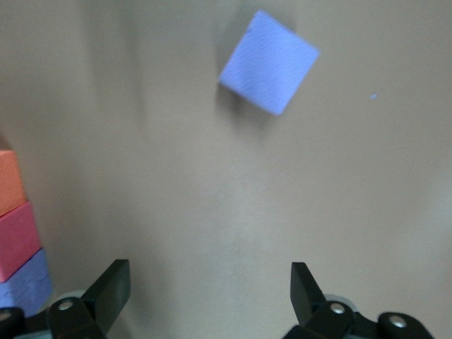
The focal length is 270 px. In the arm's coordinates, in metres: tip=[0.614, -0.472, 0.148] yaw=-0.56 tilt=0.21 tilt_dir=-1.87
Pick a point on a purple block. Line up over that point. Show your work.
Purple block: at (27, 289)
Where the gripper would land: (211, 188)
Offset right in the image: about -0.208 m
Offset up in the image: about -0.101 m
Image right, in the arm's axes = (cos(yaw), sin(yaw)) = (cos(-0.56), sin(-0.56)) = (0.847, -0.531)
Image up, in the arm's axes = (-sin(yaw), cos(yaw)) = (0.531, 0.847)
Move = offset right * image right + offset up * image up = -0.208 * (0.847, -0.531) + (-0.101) * (0.531, 0.847) = (-0.230, 0.025) m
New position = tip + move = (0.614, -0.472) + (-0.230, 0.025) = (0.384, -0.447) m
Length of the move = sqrt((-0.230)^2 + 0.025^2) = 0.231 m
Lined up before the move (within 0.02 m)? 0.231 >= 0.02, so no
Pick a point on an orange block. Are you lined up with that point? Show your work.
Orange block: at (11, 187)
Where the gripper would land: (211, 188)
Offset right in the image: about -0.208 m
Offset up in the image: about 0.014 m
Image right, in the arm's axes = (cos(yaw), sin(yaw)) = (cos(-0.56), sin(-0.56)) = (0.847, -0.531)
Image up, in the arm's axes = (-sin(yaw), cos(yaw)) = (0.531, 0.847)
Move = offset right * image right + offset up * image up = -0.208 * (0.847, -0.531) + 0.014 * (0.531, 0.847) = (-0.169, 0.122) m
New position = tip + move = (0.614, -0.472) + (-0.169, 0.122) = (0.445, -0.350) m
Length of the move = sqrt((-0.169)^2 + 0.122^2) = 0.208 m
Lined up (within 0.02 m)? 0.208 >= 0.02, so no
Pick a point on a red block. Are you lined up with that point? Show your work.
Red block: at (19, 238)
Where the gripper would land: (211, 188)
Offset right in the image: about -0.207 m
Offset up in the image: about -0.041 m
Image right, in the arm's axes = (cos(yaw), sin(yaw)) = (cos(-0.56), sin(-0.56)) = (0.847, -0.531)
Image up, in the arm's axes = (-sin(yaw), cos(yaw)) = (0.531, 0.847)
Move = offset right * image right + offset up * image up = -0.207 * (0.847, -0.531) + (-0.041) * (0.531, 0.847) = (-0.197, 0.075) m
New position = tip + move = (0.614, -0.472) + (-0.197, 0.075) = (0.417, -0.397) m
Length of the move = sqrt((-0.197)^2 + 0.075^2) = 0.211 m
Lined up (within 0.02 m)? 0.211 >= 0.02, so no
